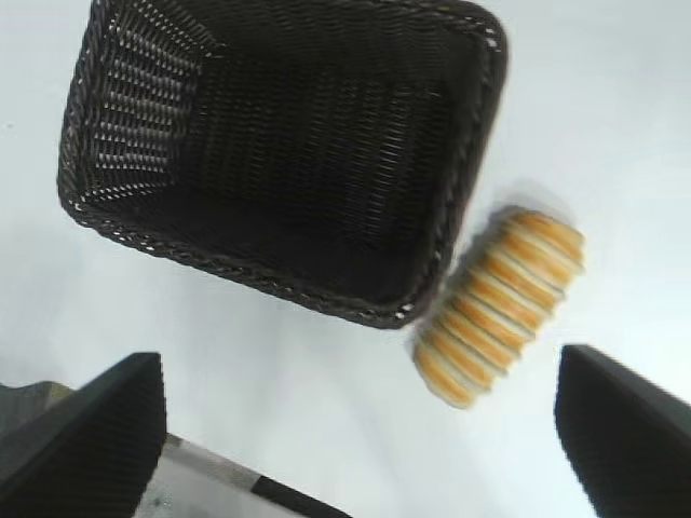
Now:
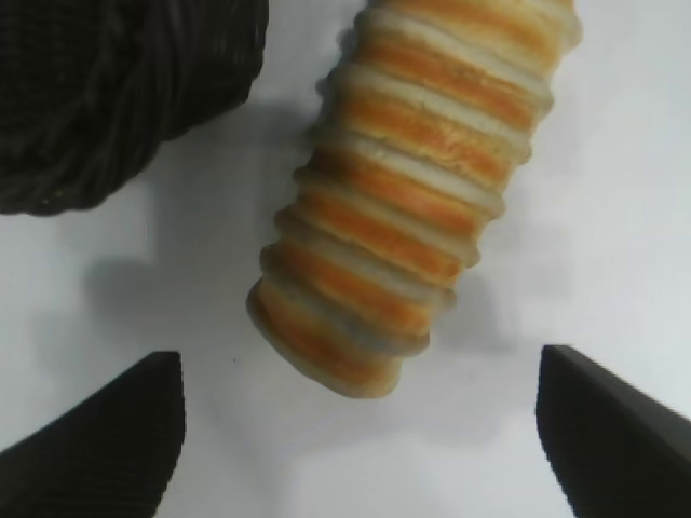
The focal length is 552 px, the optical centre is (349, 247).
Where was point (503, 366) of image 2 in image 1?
[443, 405]
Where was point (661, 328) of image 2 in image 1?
[502, 396]
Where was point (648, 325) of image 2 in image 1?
[498, 394]
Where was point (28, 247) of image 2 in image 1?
[254, 336]
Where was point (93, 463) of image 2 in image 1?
on the gripper
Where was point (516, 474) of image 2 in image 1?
[445, 449]
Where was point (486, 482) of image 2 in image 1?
[433, 451]
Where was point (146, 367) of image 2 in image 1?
on the gripper
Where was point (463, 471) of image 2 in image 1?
[424, 446]
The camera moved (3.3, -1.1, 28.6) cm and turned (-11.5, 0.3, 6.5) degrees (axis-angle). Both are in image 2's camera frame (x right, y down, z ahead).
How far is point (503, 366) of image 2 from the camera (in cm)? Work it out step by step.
Same point in image 1: (443, 405)
Lens distortion: small
With the camera's turn undone = (443, 405) rotated by (11.5, -0.3, -6.5) degrees = (447, 279)
Disparity in y = 279 - 366 = -87 px
Pixels from centre = 279 - 247 = 32 px
Depth = (focal length · move down - pixels from centre · move ahead) / disparity = (552 · (-1.1) - 32 · 28.6) / (-87) = (-607.2 - 915.2) / (-87) = -1522.4 / (-87) = 17.5 cm
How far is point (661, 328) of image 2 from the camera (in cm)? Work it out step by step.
Same point in image 1: (502, 396)
Lens distortion: small
With the camera's turn undone = (502, 396) rotated by (11.5, -0.3, -6.5) degrees = (504, 265)
Disparity in x = 504 - 661 = -157 px
Pixels from centre = 504 - 349 = 155 px
Depth = (focal length · move right - pixels from centre · move ahead) / disparity = (552 · 3.3 - 155 · 28.6) / (-157) = (1821.6 - 4433) / (-157) = -2611.4 / (-157) = 16.6 cm
